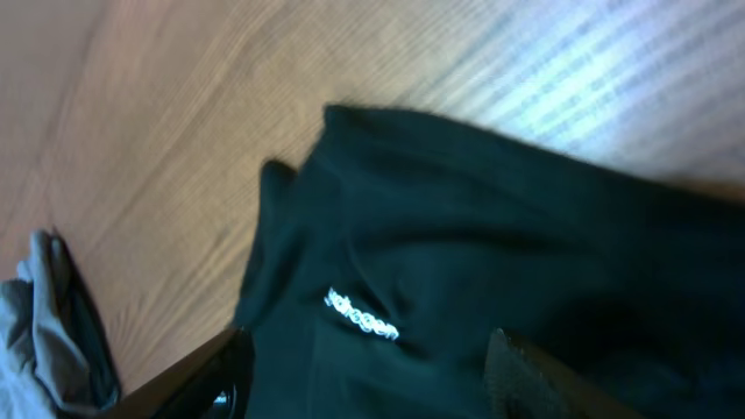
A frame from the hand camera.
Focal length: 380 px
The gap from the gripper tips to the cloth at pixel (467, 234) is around 4.5 in.
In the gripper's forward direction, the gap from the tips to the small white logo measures 4.2 in.
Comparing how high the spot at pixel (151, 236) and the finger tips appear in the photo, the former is higher.
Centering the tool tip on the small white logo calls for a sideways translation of 0.1 in right.
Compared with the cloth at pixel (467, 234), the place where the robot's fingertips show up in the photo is lower.
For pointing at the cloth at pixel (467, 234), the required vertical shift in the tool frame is down.
